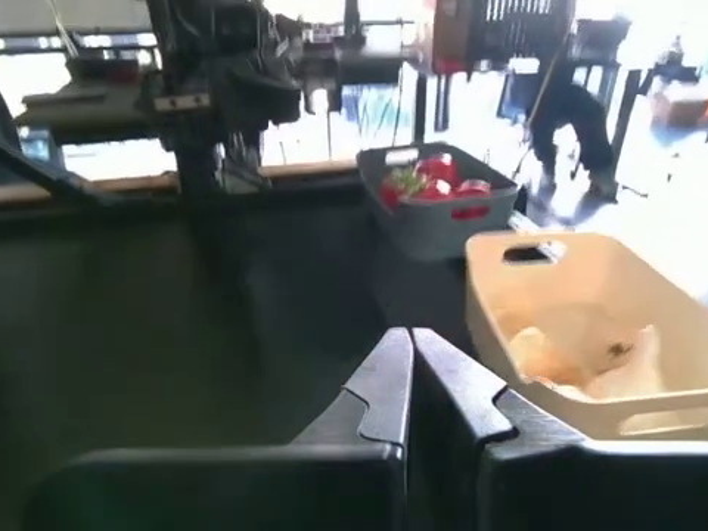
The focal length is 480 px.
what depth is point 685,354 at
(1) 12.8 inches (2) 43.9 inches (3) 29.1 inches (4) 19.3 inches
(1)
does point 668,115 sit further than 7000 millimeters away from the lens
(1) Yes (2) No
(2)
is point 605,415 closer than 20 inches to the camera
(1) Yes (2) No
(1)
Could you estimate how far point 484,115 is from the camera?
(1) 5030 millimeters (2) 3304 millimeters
(2)
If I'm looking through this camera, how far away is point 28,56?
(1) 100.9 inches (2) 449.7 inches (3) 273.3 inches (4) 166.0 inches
(1)
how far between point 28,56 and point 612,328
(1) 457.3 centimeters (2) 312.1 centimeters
(2)
